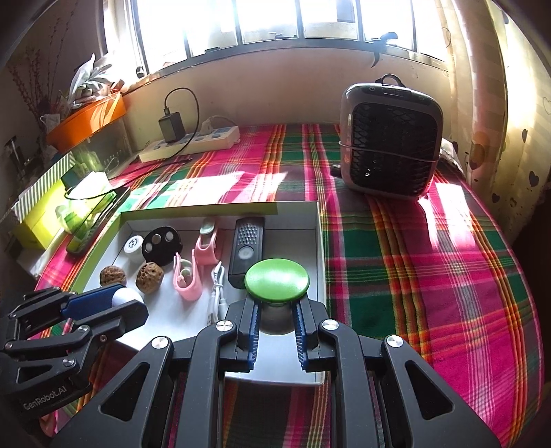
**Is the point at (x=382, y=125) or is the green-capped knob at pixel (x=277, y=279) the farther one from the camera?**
The point at (x=382, y=125)

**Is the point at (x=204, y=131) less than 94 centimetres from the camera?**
Yes

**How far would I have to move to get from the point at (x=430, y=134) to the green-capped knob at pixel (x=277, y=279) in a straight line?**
20.5 centimetres

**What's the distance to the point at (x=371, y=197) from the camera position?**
23.8 centimetres

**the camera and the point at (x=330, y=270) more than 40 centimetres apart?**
No

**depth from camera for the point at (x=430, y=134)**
15.4 centimetres

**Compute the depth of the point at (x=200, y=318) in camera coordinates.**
15.5 centimetres

